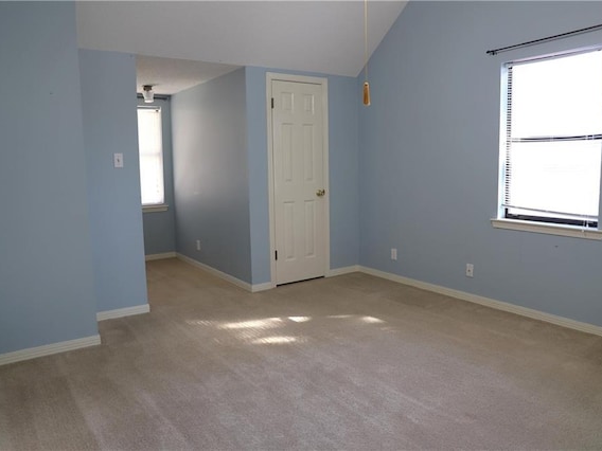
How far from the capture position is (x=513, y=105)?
3.99 meters

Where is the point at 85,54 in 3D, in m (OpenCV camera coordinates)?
(-1.69, -1.34, 3.95)

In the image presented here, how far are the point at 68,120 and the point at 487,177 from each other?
3.21m

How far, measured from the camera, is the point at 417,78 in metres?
4.70

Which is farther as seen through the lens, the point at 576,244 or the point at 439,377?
the point at 576,244

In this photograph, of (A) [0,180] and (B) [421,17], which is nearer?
(A) [0,180]

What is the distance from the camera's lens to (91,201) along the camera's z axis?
4.04 metres

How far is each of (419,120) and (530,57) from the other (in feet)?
3.80

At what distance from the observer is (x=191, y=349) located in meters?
3.45

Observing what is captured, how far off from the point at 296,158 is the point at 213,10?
5.47 ft

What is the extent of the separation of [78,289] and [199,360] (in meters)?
0.99

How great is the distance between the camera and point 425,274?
484cm

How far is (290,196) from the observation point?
5091 mm

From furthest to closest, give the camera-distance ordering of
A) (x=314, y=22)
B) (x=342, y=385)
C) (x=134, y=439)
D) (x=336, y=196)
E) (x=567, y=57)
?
1. (x=336, y=196)
2. (x=314, y=22)
3. (x=567, y=57)
4. (x=342, y=385)
5. (x=134, y=439)

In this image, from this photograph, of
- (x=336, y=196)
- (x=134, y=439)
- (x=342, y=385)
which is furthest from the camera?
(x=336, y=196)

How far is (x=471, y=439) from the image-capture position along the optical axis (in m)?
2.29

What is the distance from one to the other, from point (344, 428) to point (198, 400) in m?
0.82

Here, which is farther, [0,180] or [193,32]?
[193,32]

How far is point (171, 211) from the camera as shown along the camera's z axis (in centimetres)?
665

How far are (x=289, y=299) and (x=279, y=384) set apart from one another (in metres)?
1.75

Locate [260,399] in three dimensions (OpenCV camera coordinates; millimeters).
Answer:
(-220, 940, 2712)

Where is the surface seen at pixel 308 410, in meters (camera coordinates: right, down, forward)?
(0.04, 0.95, 2.59)

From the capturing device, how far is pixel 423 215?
4.80 metres
